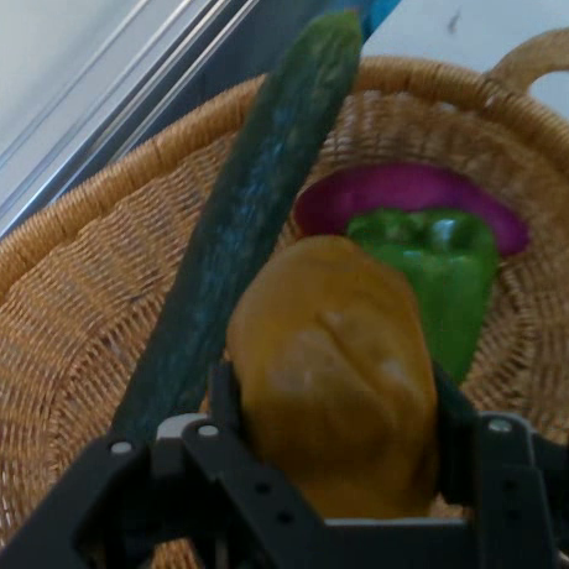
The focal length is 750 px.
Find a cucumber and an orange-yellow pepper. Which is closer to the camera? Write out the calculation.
Cucumber: at (249, 223), depth: about 34.8 cm
Orange-yellow pepper: at (335, 371), depth: about 15.2 cm
Depths: 15.2 < 34.8
Closer to the camera: orange-yellow pepper
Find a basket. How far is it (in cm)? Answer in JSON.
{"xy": [37, 384], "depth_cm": 43.7}
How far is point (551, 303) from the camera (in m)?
0.373
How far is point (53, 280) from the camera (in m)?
0.430
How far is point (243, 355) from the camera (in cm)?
16.9
